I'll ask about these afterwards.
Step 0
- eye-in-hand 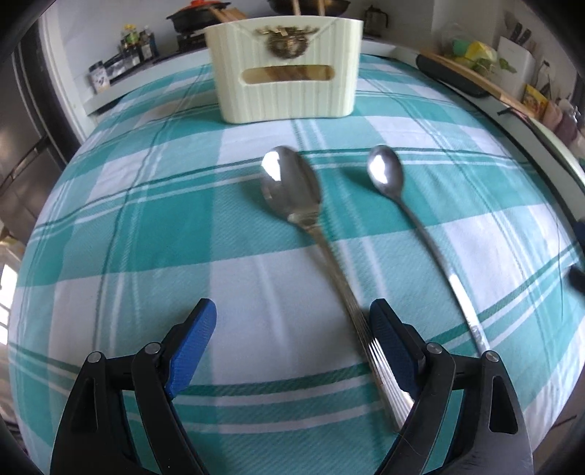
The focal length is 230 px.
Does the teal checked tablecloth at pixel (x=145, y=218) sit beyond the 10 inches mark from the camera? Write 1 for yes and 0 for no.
0
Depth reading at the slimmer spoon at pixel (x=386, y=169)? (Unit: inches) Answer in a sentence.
In camera coordinates, the slimmer spoon at pixel (x=386, y=169) has a depth of 6.2 inches.
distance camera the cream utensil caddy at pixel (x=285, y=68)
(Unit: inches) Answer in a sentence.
Seen from the camera, the cream utensil caddy at pixel (x=285, y=68) lies at a depth of 7.1 inches.
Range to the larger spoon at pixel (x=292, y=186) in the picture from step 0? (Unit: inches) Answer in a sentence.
The camera is separated from the larger spoon at pixel (x=292, y=186) in the picture from step 0 by 5.9 inches.
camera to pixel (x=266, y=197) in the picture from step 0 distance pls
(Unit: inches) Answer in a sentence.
The depth of pixel (x=266, y=197) in the picture from step 0 is 6.0 inches.
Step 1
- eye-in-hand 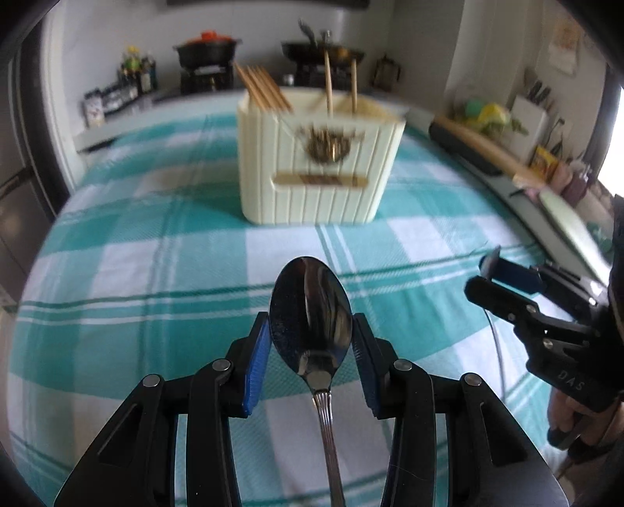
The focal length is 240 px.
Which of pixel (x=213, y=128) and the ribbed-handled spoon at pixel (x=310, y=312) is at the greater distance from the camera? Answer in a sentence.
Comparing the ribbed-handled spoon at pixel (x=310, y=312) and pixel (x=213, y=128), the more distant object is pixel (x=213, y=128).
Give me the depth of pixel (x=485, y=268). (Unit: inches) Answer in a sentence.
Pixel (x=485, y=268) sits 5.0 inches from the camera.
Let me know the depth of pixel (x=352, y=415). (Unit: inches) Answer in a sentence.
The z-distance from the camera to pixel (x=352, y=415) is 5.6 inches.
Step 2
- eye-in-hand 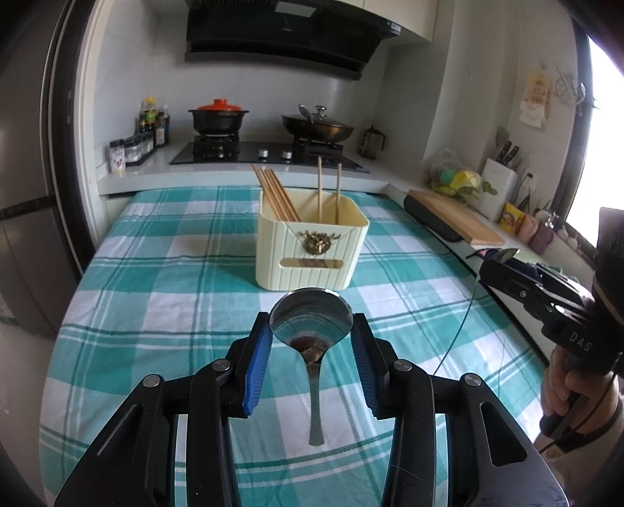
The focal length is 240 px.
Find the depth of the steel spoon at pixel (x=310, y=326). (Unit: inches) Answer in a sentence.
The z-distance from the camera to the steel spoon at pixel (x=310, y=326) is 4.2 inches.
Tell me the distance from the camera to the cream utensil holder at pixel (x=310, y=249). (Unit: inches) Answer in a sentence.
The z-distance from the camera to the cream utensil holder at pixel (x=310, y=249) is 13.4 inches.
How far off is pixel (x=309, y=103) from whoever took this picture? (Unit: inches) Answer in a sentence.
The range from the camera to pixel (x=309, y=103) is 43.2 inches.
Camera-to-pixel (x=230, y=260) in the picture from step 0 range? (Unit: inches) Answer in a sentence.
The distance between the lens and pixel (x=230, y=260) in the picture from step 0 is 5.4 inches.
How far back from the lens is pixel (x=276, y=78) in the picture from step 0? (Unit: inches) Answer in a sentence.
By my estimate, pixel (x=276, y=78) in the picture from step 0 is 7.4 inches from the camera.
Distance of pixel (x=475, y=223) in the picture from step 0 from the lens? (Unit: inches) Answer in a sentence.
Seen from the camera, pixel (x=475, y=223) in the picture from step 0 lies at a depth of 5.8 inches.
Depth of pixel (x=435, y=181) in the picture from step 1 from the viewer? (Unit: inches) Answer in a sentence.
Seen from the camera, pixel (x=435, y=181) in the picture from step 1 lies at a depth of 15.6 inches.
